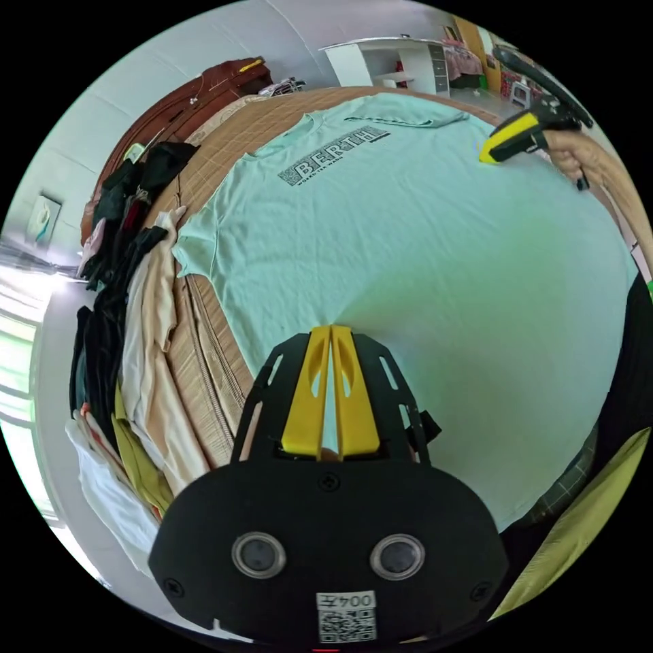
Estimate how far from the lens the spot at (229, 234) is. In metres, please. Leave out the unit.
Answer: 0.292
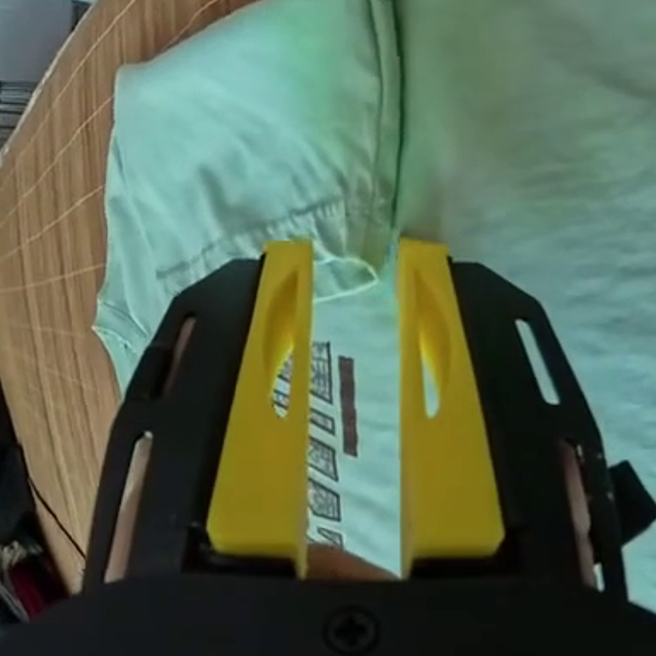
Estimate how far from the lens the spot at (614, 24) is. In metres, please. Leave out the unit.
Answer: 0.121
